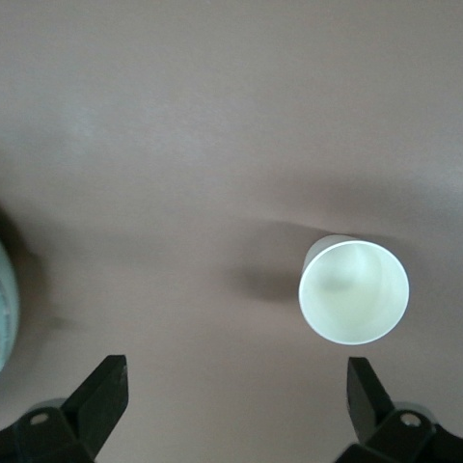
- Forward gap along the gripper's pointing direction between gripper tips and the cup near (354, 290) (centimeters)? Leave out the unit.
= 18.1
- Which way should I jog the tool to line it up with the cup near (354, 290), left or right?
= right
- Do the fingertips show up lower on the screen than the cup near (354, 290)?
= yes
